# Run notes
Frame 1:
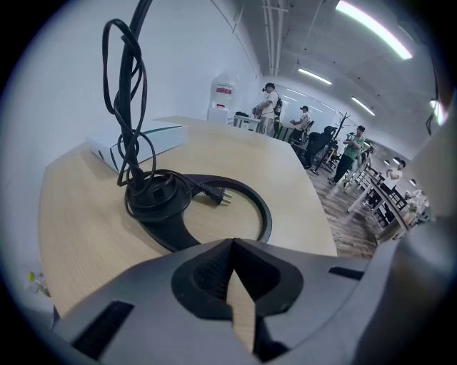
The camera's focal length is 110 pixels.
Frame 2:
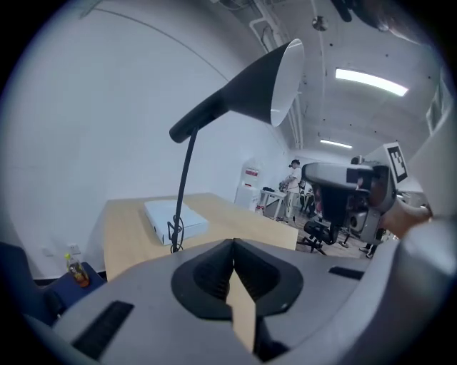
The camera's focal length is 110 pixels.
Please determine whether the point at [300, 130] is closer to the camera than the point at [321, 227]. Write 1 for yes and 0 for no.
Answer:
0
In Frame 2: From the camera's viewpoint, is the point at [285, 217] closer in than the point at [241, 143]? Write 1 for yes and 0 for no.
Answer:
0
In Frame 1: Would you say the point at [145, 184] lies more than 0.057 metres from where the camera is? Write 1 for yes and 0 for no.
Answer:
1
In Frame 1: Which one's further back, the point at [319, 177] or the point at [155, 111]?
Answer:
the point at [319, 177]
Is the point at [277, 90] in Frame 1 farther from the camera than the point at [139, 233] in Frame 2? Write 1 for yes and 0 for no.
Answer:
1
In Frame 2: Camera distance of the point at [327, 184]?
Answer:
0.118 metres
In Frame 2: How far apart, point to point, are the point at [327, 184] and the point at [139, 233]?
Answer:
0.638 metres
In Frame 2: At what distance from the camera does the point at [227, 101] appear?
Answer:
0.155 metres
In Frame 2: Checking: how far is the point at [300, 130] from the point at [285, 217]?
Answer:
2.609 metres
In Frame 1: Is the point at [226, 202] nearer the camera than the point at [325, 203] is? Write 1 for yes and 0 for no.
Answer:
1
